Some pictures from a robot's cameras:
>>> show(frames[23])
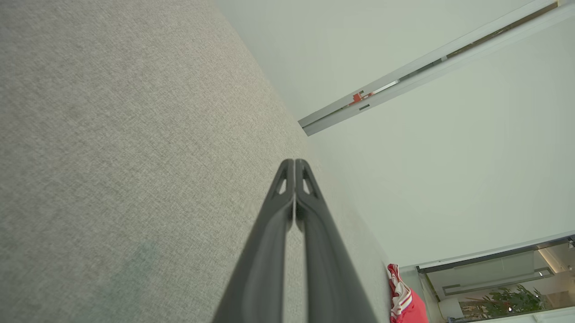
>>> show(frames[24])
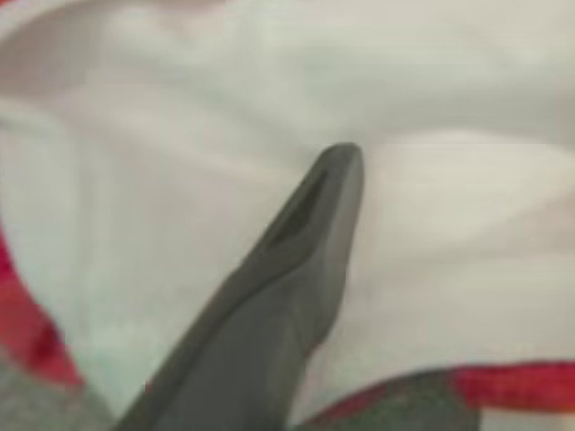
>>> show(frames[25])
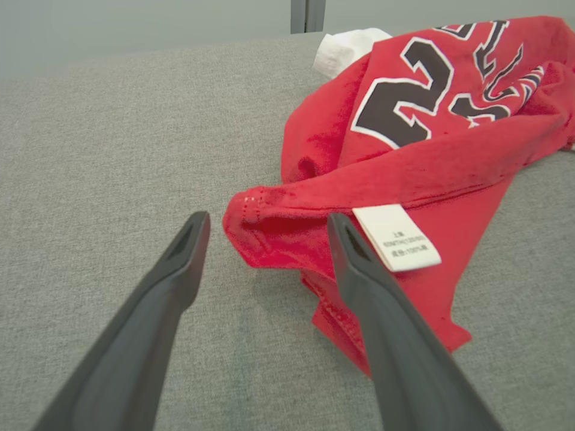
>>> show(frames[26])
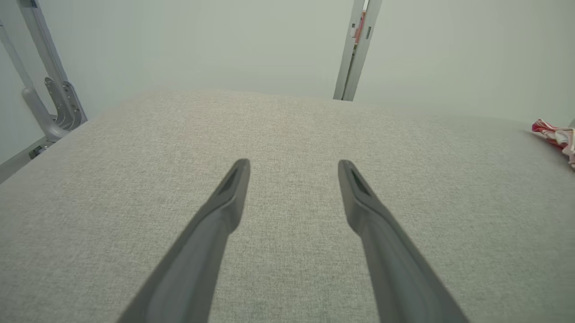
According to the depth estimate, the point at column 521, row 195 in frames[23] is 0.808 m from the camera.
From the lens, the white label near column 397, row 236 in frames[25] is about 0.126 m away.
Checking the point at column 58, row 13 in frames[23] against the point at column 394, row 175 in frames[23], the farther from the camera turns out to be the point at column 394, row 175 in frames[23].
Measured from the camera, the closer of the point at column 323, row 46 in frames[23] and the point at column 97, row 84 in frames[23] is the point at column 97, row 84 in frames[23].
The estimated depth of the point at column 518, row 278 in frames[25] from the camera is 0.181 m.
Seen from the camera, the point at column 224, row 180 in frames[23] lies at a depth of 0.215 m.
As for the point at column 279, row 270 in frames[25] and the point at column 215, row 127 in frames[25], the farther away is the point at column 215, row 127 in frames[25].
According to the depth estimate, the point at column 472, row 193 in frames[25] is 0.177 m from the camera.
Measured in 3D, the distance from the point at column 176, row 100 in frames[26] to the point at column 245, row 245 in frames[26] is 0.337 m.
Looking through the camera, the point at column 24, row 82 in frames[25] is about 0.304 m away.
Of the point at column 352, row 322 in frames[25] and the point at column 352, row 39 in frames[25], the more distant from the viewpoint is the point at column 352, row 39 in frames[25].
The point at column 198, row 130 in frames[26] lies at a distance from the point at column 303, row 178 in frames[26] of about 0.174 m.
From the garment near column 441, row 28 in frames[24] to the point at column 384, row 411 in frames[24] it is 0.063 m.
